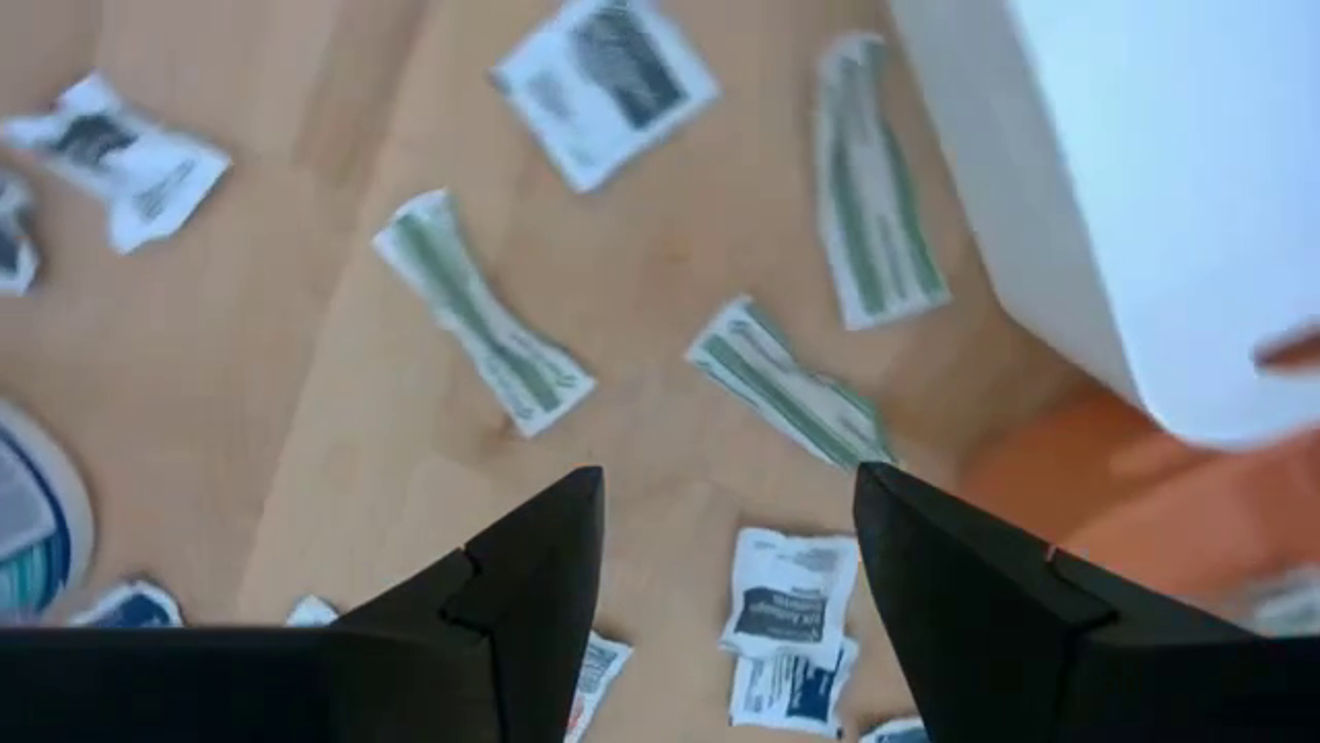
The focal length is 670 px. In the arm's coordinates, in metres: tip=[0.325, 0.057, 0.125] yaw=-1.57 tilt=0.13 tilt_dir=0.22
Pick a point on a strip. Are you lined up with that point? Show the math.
Strip: pixel (786, 386)
Going straight down, the gripper lands at: (703, 345)
Gap right in the picture ≈ 0.030 m
Gap up in the picture ≈ -0.015 m
Picture right, in the arm's axes = (cos(yaw), sin(yaw)) = (cos(-1.57), sin(-1.57)) = (0.001, -1.000)
Picture up, in the arm's axes = (-sin(yaw), cos(yaw)) = (1.000, 0.001)
Move = gap right × picture right + gap up × picture up = 0.030 × (0.001, -1.000) + (-0.015) × (1.000, 0.001) = (-0.015, -0.030) m
Target = tip + move = (0.325, 0.057) + (-0.015, -0.030) = (0.310, 0.027) m
Distance to move = √((-0.015)² + (-0.030)²) = 0.034 m
Lined up (within 0.02 m)? 0.034 ≥ 0.02, so no
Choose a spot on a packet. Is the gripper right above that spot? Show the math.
Packet: pixel (795, 591)
Going straight down, the gripper lands at: (703, 345)
Gap right in the picture ≈ 0.037 m
Gap up in the picture ≈ -0.096 m
Picture right, in the arm's axes = (cos(yaw), sin(yaw)) = (cos(-1.57), sin(-1.57)) = (0.001, -1.000)
Picture up, in the arm's axes = (-sin(yaw), cos(yaw)) = (1.000, 0.001)
Move = gap right × picture right + gap up × picture up = 0.037 × (0.001, -1.000) + (-0.096) × (1.000, 0.001) = (-0.096, -0.037) m
Target = tip + move = (0.325, 0.057) + (-0.096, -0.037) = (0.229, 0.020) m
Distance to move = √((-0.096)² + (-0.037)²) = 0.103 m
Lined up (within 0.02 m)? 0.103 ≥ 0.02, so no
